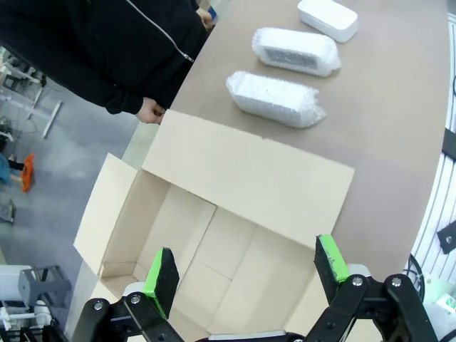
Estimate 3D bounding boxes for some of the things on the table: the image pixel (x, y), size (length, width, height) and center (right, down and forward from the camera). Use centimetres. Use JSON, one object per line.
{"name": "bubble-wrapped package", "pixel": [291, 104], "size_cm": [17.3, 6.3, 8.2], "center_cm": [8.8, -12.5, 46.2]}
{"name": "bubble-wrapped package", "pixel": [315, 54], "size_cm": [17.0, 6.1, 7.9], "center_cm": [14.0, -23.4, 46.9]}

